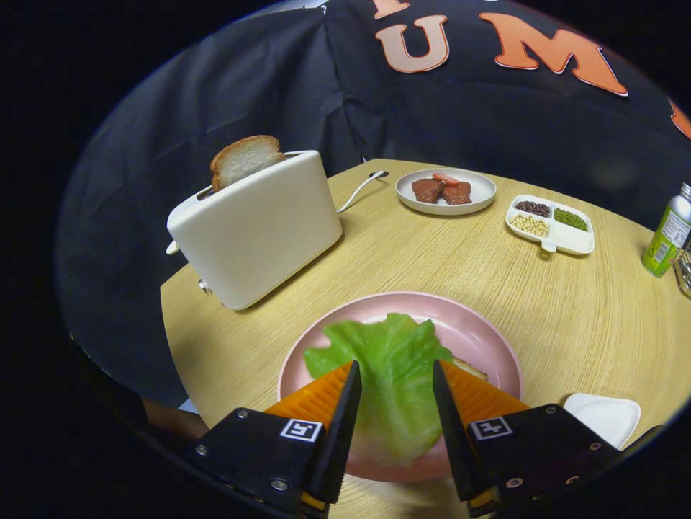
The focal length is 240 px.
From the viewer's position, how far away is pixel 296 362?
0.197 metres

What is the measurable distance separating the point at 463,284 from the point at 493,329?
0.100m

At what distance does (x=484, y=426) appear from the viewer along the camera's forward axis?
0.050m

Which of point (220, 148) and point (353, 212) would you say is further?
point (220, 148)

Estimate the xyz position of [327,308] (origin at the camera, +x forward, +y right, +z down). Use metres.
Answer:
(0.285, -0.024, 0.068)

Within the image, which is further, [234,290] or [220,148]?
[220,148]

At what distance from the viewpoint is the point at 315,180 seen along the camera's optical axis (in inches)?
11.41

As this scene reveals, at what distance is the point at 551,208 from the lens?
0.957 ft

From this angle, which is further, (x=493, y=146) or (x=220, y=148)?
(x=220, y=148)

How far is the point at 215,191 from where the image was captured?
0.765 feet

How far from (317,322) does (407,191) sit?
0.373 meters

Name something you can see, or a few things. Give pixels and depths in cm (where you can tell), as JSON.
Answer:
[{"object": "round wooden table", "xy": [578, 317], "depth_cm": 15.5}, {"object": "pink plate", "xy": [477, 332], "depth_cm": 18.0}, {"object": "bread slice", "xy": [471, 370]}, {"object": "white tray", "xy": [603, 417]}, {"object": "white toaster", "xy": [261, 230], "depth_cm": 26.7}, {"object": "green lettuce leaf", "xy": [391, 375], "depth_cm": 15.5}]

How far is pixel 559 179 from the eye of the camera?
388 millimetres

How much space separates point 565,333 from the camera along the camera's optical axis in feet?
0.499

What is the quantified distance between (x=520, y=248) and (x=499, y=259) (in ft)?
0.144

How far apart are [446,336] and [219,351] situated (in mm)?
294

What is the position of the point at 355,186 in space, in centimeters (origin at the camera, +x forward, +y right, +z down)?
(58.3, 2.0, -21.5)

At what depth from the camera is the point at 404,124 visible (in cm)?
75.4
